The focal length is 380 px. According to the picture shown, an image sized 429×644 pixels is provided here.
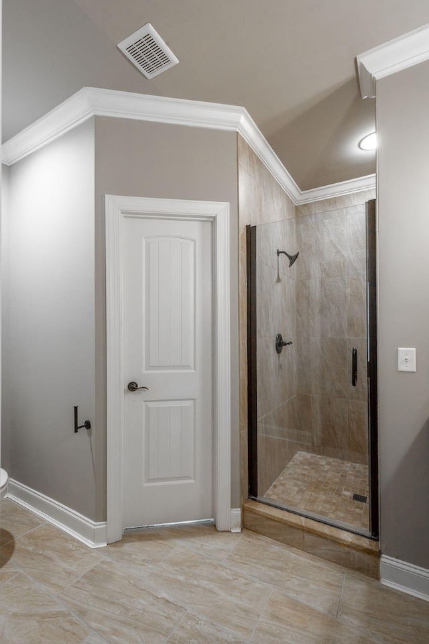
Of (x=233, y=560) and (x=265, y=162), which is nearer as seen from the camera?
(x=233, y=560)

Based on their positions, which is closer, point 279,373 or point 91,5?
point 91,5

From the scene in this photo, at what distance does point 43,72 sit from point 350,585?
312 centimetres

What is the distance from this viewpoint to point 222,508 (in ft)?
7.72

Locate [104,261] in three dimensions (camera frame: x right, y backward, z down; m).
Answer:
(-0.66, -2.27, -0.36)

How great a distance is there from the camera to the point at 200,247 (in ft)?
8.00

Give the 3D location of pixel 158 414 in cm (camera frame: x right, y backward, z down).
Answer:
(-35, -240, 59)

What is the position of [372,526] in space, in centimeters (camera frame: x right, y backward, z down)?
(84, -202, 109)

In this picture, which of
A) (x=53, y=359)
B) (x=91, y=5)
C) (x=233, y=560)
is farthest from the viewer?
(x=53, y=359)

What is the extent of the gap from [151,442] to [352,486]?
1282 millimetres

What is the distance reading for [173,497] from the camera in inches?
94.5

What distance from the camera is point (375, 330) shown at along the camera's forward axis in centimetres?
204

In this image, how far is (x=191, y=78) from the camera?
2098mm

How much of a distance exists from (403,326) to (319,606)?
1.39 meters

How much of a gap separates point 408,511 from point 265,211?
2.17 m

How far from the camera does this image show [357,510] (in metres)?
2.23

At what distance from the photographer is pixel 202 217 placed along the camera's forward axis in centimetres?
239

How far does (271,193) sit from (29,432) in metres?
2.61

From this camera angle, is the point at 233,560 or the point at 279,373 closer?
the point at 233,560

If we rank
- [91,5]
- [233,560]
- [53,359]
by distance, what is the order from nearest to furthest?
1. [91,5]
2. [233,560]
3. [53,359]

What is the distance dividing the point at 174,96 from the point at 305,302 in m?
1.48

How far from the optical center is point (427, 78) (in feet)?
6.14

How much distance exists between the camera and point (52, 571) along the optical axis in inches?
79.0
